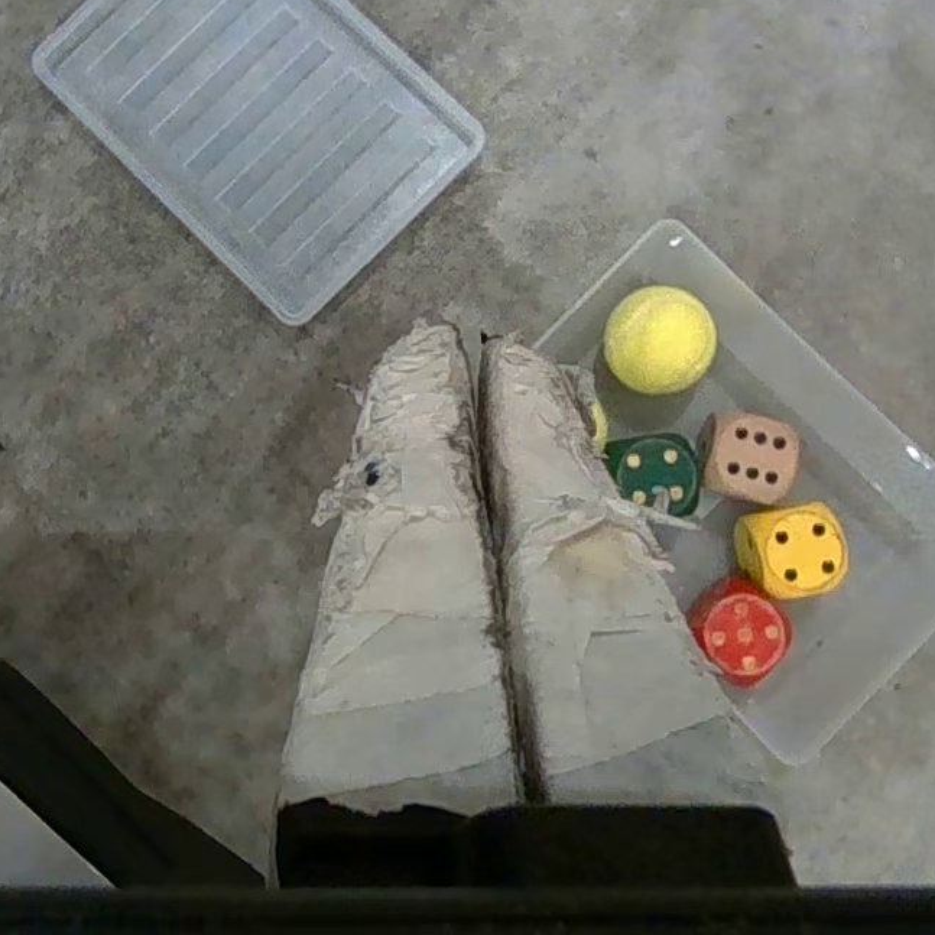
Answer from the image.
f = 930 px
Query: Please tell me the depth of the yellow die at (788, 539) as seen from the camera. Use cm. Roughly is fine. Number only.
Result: 52
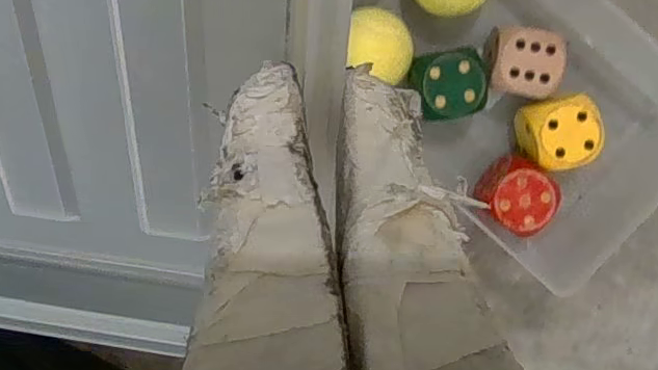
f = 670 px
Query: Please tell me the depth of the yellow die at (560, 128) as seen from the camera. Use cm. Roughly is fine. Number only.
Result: 48
